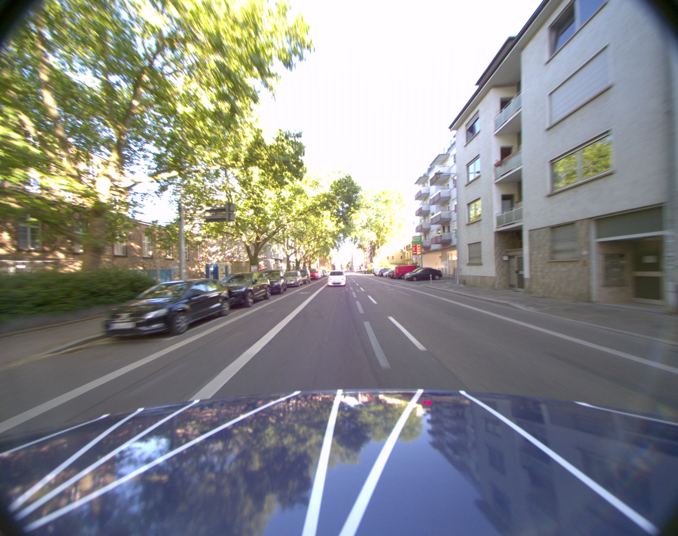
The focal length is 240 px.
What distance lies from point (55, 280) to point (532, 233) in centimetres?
1888

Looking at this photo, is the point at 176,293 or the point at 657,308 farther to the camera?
the point at 657,308

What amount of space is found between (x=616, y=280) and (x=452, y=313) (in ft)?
19.7

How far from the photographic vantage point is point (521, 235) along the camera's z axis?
13.8 meters

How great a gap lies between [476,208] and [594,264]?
8622mm

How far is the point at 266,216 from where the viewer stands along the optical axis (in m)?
18.7

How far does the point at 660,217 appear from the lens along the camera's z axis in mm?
6863

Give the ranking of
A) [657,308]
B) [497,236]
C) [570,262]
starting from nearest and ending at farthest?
[657,308], [570,262], [497,236]

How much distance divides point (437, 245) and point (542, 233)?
2578cm

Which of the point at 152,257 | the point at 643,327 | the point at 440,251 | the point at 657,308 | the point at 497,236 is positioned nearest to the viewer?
the point at 643,327

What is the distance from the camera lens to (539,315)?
27.5 ft

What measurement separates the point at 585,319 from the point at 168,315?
12.0 metres

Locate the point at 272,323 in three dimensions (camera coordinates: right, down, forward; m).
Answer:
(-2.23, 1.72, 7.79)

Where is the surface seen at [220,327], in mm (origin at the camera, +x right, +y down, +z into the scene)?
(-3799, 1798, 7533)

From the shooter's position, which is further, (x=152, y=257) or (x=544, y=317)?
(x=152, y=257)

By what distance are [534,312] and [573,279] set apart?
2398mm

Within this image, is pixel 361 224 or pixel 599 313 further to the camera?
pixel 361 224

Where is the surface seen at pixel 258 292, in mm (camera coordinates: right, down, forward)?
(-4152, 1129, 12035)

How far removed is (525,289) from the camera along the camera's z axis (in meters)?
11.7

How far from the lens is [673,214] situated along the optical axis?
6.39 m

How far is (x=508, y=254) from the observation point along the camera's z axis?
13832 mm

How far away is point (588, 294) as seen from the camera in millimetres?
8754

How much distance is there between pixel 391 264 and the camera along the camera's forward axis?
3043 inches
